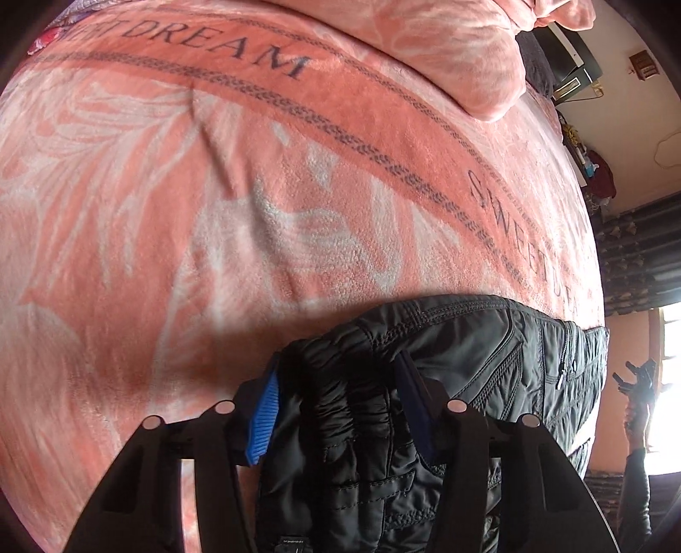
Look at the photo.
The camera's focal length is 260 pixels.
If I'm looking through this camera, how far away is the spot at pixel 247,213?
Answer:
4.7 inches
what is distance of the bed @ 213,213 to the camera
Answer:
4.4 inches
depth from camera for the spot at pixel 226,175
Answer:
4.6 inches
